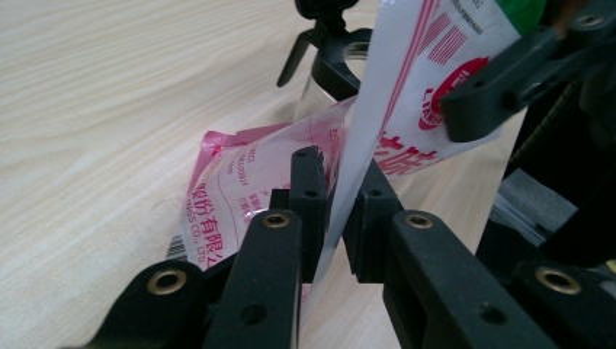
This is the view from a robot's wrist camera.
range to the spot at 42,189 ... 0.172 m
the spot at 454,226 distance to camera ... 0.250 m
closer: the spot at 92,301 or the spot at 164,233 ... the spot at 92,301
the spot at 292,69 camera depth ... 0.235 m
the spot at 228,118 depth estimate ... 0.243 m
